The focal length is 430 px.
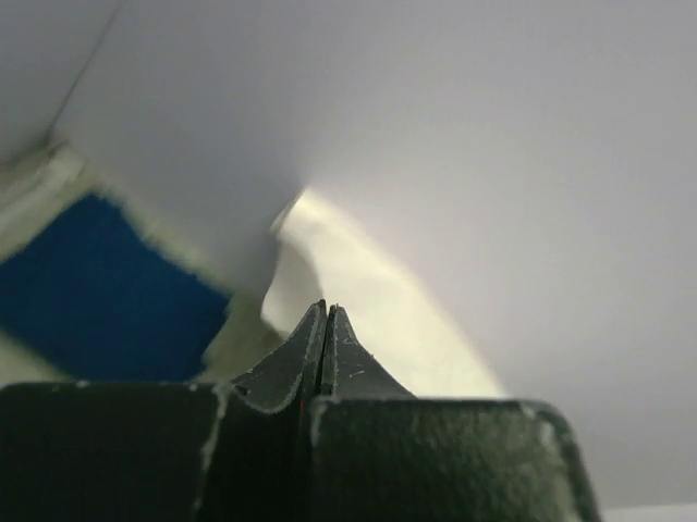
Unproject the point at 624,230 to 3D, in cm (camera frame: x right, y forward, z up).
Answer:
(30.7, 46.7, 3.7)

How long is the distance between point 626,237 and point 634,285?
0.075m

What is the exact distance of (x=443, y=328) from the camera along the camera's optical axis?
62.5cm

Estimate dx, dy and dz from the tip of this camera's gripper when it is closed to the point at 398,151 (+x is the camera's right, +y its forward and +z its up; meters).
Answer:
(0.062, 0.320, 0.141)

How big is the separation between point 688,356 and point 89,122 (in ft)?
2.751

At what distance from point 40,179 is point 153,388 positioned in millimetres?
647

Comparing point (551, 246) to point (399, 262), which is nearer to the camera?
point (551, 246)

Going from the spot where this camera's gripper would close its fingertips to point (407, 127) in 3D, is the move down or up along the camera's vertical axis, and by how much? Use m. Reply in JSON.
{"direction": "up", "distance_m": 0.161}

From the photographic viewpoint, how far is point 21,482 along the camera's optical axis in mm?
30

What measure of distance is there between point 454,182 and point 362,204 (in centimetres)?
11.4

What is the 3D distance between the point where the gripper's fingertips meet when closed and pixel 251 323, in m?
0.540

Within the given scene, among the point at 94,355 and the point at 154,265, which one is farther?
the point at 154,265

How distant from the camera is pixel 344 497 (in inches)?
1.14

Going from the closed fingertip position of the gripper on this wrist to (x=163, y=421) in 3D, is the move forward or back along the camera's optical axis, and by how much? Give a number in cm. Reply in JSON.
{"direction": "back", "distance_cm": 11.7}

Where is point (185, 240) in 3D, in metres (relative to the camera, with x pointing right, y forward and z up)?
(-0.238, 0.628, 0.034)

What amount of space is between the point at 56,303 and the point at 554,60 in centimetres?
55.3

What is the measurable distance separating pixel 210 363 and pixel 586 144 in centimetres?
52.3

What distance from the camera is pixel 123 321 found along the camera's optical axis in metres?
0.493

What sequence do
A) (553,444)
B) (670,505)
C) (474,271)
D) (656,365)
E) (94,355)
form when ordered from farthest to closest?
1. (670,505)
2. (656,365)
3. (474,271)
4. (94,355)
5. (553,444)

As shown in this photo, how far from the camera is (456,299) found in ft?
1.932

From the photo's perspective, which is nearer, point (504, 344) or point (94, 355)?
point (94, 355)

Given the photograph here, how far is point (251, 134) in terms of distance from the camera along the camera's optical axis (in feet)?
1.625

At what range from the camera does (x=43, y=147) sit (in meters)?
0.564

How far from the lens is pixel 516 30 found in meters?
0.371

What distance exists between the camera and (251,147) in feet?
1.660

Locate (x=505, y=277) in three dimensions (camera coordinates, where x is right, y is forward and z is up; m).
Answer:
(0.204, 0.547, -0.018)

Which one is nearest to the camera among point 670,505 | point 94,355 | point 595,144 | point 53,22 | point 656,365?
point 53,22
